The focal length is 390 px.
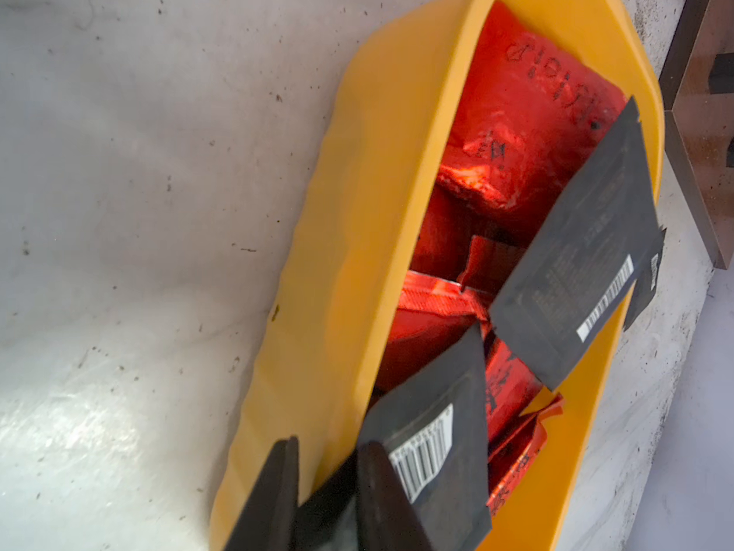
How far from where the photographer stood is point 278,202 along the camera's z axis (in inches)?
5.45

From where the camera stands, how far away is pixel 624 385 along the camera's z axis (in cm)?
48.4

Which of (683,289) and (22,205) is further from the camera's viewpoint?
(683,289)

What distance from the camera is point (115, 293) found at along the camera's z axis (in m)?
0.110

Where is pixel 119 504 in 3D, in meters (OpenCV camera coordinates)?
(-0.081, 0.069, 0.127)

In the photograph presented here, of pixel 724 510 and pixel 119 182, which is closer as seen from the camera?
pixel 119 182

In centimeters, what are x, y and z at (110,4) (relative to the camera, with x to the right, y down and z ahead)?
(-6.7, -6.6, 9.2)

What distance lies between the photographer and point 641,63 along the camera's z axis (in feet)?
0.498

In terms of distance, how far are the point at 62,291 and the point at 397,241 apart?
3.62 inches

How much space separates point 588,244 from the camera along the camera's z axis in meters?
0.141

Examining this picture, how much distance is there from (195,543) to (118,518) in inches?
1.35

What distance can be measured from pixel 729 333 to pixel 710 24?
511 millimetres

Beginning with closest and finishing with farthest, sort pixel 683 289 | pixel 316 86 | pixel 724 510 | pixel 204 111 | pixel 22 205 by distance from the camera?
pixel 22 205 < pixel 204 111 < pixel 316 86 < pixel 683 289 < pixel 724 510

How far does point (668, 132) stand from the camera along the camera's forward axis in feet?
1.210

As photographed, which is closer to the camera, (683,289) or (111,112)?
(111,112)

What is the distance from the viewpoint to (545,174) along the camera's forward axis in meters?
0.134

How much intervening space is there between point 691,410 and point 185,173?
839 mm

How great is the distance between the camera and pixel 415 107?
94mm

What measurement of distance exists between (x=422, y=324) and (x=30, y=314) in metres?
0.108

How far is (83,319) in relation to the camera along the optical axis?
10.7 centimetres

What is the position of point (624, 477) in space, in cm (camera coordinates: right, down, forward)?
(34.4, 25.1, 58.9)

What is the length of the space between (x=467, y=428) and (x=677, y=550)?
0.776 metres

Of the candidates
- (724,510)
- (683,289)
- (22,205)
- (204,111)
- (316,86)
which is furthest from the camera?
(724,510)
